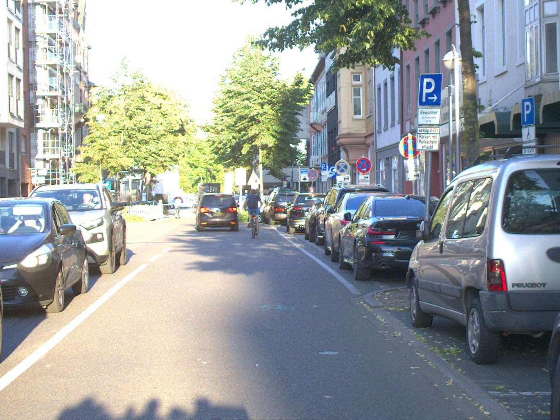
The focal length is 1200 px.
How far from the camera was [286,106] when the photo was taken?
71.1m

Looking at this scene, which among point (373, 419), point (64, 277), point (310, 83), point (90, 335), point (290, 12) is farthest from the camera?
point (310, 83)

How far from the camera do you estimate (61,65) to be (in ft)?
255

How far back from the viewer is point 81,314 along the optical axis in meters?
14.8

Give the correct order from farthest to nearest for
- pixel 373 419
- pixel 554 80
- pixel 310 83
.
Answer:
pixel 310 83, pixel 554 80, pixel 373 419

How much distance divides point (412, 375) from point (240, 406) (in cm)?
208

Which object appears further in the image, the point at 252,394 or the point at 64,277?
the point at 64,277

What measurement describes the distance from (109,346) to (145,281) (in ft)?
26.0

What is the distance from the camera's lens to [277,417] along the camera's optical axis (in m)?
8.05

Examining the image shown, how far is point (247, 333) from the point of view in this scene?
42.4 ft

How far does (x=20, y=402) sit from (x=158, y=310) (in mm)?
6707

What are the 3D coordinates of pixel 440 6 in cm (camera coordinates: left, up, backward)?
(-545, 685, -4068)

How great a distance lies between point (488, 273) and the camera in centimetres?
1012

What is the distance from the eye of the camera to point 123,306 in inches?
621

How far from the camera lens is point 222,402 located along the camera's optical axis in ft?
28.5

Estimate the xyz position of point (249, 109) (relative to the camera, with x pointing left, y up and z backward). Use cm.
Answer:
(179, 584, -7013)

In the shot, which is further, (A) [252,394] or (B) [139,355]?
(B) [139,355]

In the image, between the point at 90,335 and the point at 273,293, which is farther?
the point at 273,293

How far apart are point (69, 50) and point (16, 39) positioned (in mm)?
12501

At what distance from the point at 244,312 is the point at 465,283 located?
15.1 ft

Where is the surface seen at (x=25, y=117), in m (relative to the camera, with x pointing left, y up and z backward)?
(14.26, 5.16, -66.96)

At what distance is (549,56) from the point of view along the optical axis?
24.2 m

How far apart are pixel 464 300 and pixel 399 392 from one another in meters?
1.95
